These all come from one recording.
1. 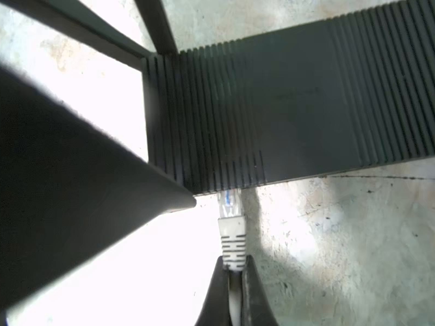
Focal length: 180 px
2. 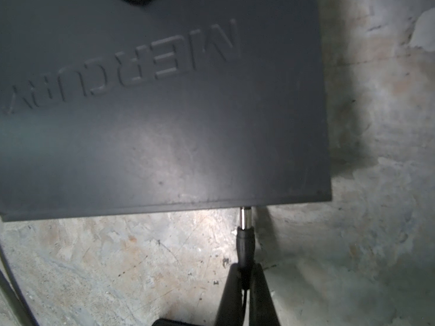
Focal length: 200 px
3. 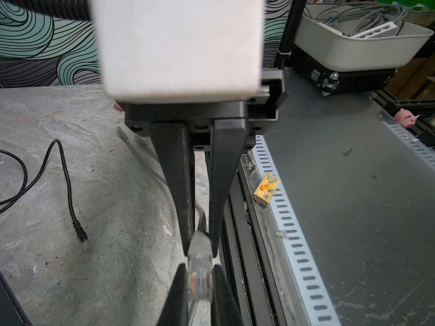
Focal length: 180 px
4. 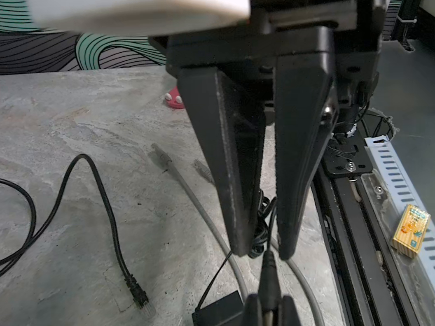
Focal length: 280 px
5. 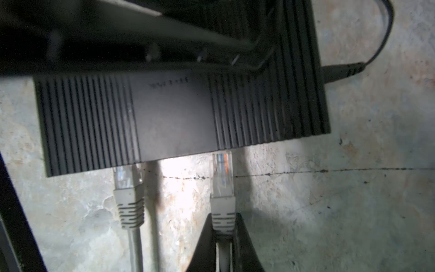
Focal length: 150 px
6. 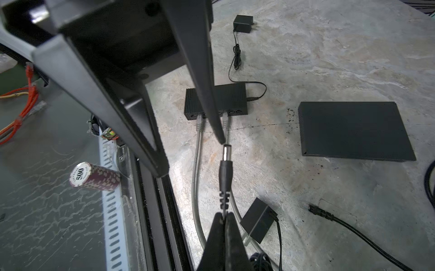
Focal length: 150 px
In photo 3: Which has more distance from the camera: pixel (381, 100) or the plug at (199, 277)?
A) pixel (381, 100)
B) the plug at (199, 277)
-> A)
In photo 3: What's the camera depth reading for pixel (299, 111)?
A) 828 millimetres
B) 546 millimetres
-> B)
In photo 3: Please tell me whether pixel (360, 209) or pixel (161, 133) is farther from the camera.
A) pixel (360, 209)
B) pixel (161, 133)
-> A)
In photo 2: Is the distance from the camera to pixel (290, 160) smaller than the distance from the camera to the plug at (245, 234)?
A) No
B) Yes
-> B)
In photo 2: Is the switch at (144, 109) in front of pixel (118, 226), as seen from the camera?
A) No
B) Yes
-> B)
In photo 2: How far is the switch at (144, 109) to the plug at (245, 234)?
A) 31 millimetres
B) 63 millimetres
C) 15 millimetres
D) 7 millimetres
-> B)
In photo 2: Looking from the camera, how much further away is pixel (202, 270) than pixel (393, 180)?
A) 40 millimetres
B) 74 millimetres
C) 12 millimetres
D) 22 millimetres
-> A)
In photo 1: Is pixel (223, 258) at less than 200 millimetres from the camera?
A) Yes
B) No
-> A)
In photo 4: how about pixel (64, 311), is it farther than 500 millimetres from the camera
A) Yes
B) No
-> B)
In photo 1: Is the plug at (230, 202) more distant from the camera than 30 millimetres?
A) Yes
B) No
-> A)
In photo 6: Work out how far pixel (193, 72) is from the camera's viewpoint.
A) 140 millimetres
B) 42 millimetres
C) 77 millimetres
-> C)
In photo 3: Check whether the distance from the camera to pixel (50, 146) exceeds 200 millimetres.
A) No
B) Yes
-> B)
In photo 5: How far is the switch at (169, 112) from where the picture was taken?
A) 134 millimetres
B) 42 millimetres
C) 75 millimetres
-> C)
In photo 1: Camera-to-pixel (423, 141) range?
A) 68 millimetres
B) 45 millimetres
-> A)
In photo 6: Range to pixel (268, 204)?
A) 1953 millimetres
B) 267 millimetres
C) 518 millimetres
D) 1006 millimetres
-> B)
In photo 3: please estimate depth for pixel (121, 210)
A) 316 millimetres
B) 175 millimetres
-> A)
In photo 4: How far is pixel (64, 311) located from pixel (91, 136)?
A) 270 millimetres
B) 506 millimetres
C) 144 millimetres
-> A)
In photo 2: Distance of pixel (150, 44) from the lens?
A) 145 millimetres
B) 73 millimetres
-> B)
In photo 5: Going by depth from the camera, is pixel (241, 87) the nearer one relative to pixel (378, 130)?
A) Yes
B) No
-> A)
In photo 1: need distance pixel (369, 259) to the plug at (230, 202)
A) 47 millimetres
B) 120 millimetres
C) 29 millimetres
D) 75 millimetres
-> D)
